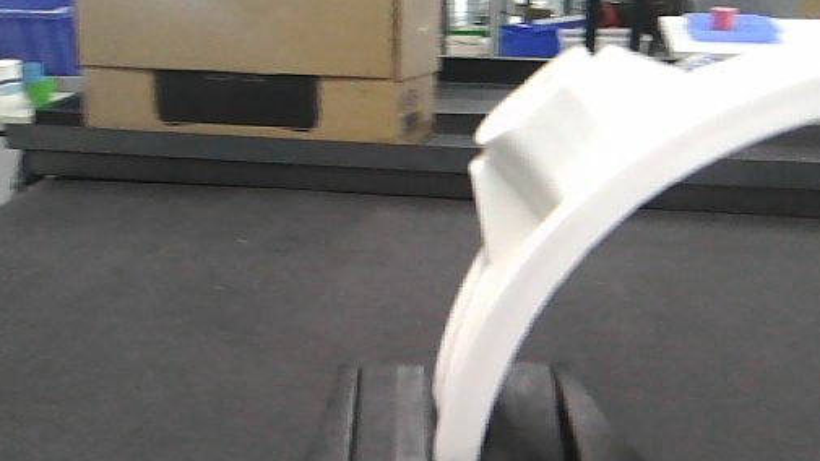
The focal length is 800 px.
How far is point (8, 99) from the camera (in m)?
1.695
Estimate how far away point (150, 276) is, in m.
0.896
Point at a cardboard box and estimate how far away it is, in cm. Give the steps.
Position in the image: (351, 109)
Edge pixels: (85, 101), (432, 108)
Size in the image = sqrt((432 - 85)**2 + (108 - 101)**2) = 347 px
Actual size ~ 49.1 cm
Distance = focal length * actual size / size in the image = 800 * 49.1 / 347 = 113.2 cm
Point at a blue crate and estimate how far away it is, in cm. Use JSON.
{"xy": [23, 20], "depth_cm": 173.7}
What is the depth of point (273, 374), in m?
0.725
